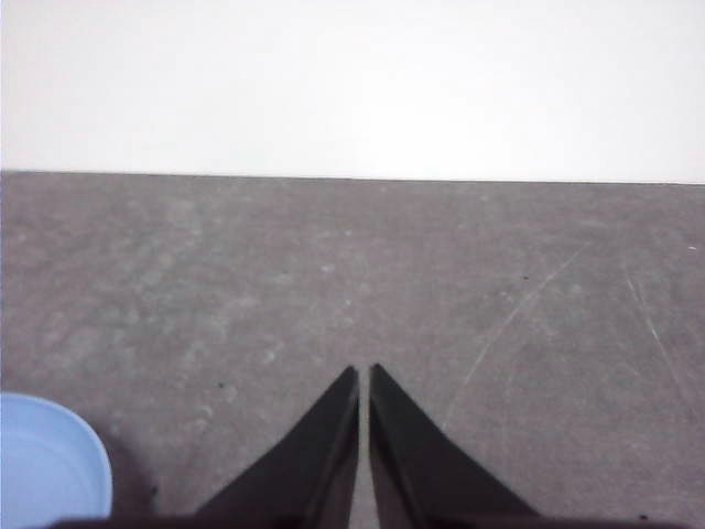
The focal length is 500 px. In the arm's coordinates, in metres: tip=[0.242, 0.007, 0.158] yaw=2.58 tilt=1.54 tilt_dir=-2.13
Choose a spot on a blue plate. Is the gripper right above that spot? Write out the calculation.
Blue plate: pixel (55, 467)
Spot straight below the gripper: below the image
Offset right in the image ≈ -0.167 m
Offset up in the image ≈ 0.097 m
Image right, in the arm's axes = (cos(yaw), sin(yaw)) = (cos(2.58), sin(2.58)) = (-0.846, 0.533)
Image up, in the arm's axes = (-sin(yaw), cos(yaw)) = (-0.533, -0.846)
Move = offset right × image right + offset up × image up = -0.167 × (-0.846, 0.533) + 0.097 × (-0.533, -0.846) = (0.090, -0.171) m
New position = tip + move = (0.242, 0.007) + (0.090, -0.171) = (0.332, -0.164) m
Distance to move = √(0.090² + (-0.171)²) = 0.193 m
Lined up (within 0.02 m)? 0.193 ≥ 0.02, so no
